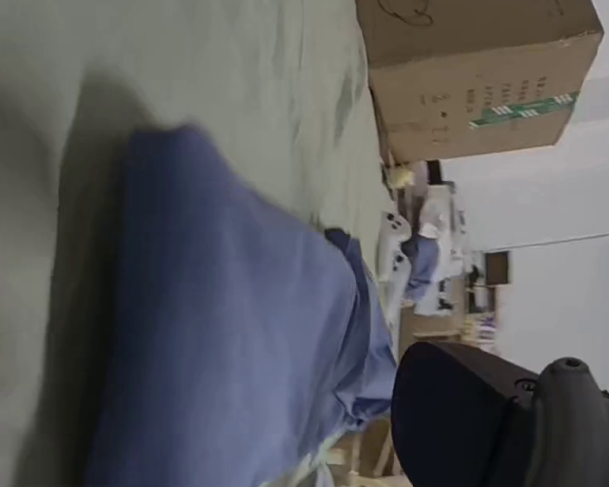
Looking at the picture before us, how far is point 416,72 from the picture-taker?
84.4cm

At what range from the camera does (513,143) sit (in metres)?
0.953

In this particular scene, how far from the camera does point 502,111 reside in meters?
0.833

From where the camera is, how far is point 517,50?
0.788 meters

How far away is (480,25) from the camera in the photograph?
828mm

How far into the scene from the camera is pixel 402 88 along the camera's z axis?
84.3 cm

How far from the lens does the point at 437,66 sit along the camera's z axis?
834 mm
